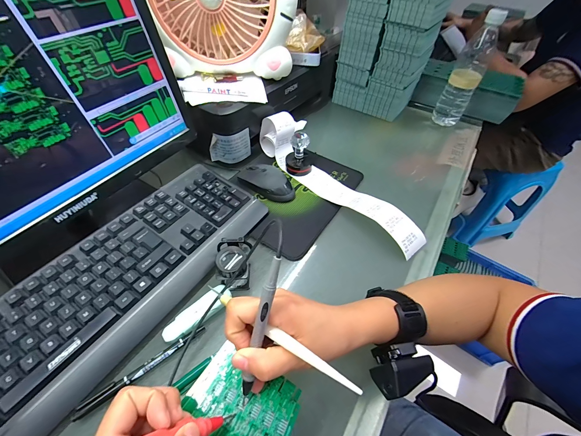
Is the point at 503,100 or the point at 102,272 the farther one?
the point at 503,100

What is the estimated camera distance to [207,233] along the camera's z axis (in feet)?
1.246

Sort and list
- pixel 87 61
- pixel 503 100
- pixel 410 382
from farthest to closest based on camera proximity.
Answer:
1. pixel 503 100
2. pixel 87 61
3. pixel 410 382

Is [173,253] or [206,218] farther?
[206,218]

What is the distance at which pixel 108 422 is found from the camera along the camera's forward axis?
16.8 cm

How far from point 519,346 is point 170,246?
1.389ft

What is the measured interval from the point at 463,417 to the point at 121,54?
2.834ft

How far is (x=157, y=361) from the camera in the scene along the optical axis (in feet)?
0.947

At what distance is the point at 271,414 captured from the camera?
0.226 metres

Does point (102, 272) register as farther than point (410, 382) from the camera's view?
Yes

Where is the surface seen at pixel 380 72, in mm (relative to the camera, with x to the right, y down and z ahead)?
(211, -340, 602)

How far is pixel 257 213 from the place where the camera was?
0.430 metres

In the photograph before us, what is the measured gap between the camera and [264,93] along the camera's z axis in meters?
0.469

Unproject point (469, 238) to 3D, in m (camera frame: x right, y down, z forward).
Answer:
(0.876, 0.102, 1.264)

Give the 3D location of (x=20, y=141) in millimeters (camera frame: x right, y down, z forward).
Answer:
(-296, -84, 283)

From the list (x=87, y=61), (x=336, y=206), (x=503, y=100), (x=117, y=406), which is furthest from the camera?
(x=503, y=100)

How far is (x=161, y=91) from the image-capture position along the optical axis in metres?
0.392

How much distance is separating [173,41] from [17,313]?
1.450 ft

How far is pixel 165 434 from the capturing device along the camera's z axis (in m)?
0.175

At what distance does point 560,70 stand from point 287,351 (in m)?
0.950

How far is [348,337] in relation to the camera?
23.1cm

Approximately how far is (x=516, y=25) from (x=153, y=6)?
1361mm

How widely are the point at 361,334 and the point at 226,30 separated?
19.44 inches
